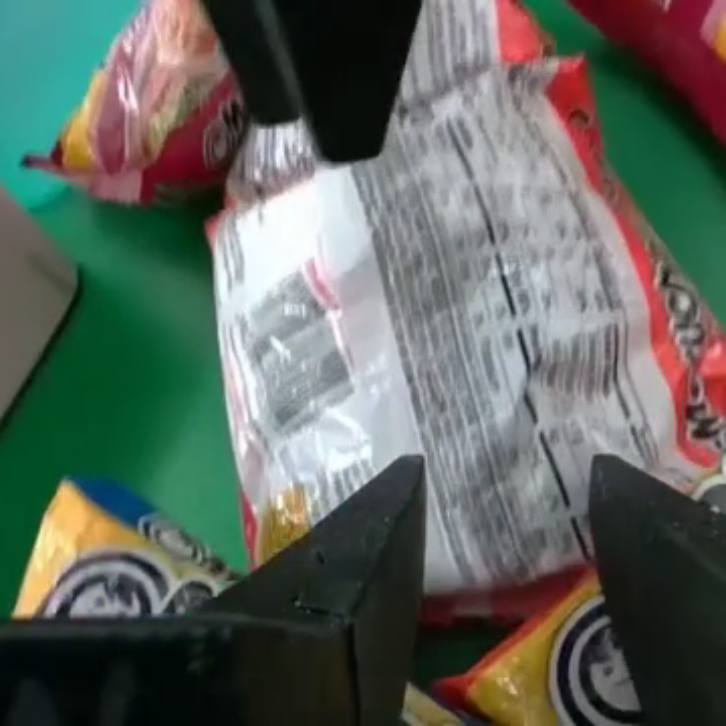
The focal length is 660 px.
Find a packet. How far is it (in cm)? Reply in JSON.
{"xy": [468, 323], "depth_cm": 12.0}
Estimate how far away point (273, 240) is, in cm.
14.4
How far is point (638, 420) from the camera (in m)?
0.116
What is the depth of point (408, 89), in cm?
15.2
